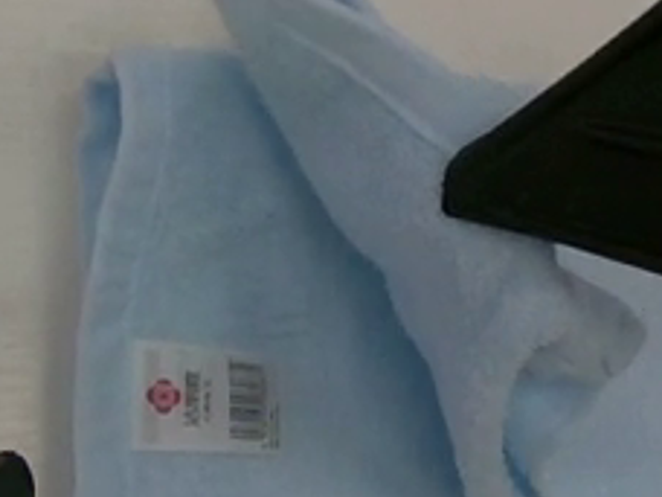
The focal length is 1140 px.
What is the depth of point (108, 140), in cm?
33.0
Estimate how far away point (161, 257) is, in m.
0.33
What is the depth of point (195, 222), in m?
0.34
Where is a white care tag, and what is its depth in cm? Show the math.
Location: (198, 396)
Endpoints: (132, 396), (277, 401)
Size in the image = sqrt((277 - 132)^2 + (401 - 396)^2) = 145 px
Actual size: about 4.3 cm
Depth = focal length * actual size / size in the image = 1140 * 4.3 / 145 = 33.8 cm
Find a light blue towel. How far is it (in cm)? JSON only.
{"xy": [256, 335], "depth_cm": 34.0}
